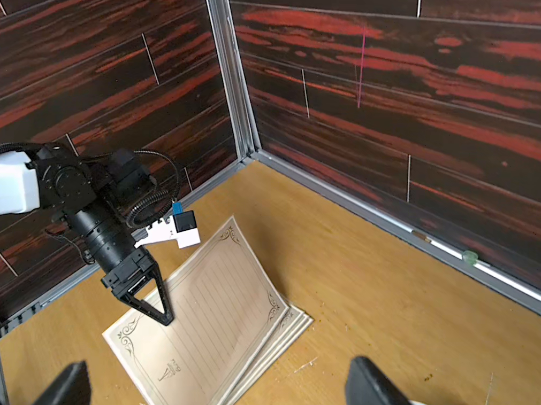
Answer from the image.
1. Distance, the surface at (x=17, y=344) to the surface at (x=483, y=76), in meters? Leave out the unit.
0.878
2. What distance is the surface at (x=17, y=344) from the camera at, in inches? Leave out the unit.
25.6
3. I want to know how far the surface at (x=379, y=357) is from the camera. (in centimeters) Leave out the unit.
58.1
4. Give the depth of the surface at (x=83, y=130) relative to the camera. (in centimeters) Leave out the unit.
69.1
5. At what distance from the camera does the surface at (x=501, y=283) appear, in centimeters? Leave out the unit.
64.4
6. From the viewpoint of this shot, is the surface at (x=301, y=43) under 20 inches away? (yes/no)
No
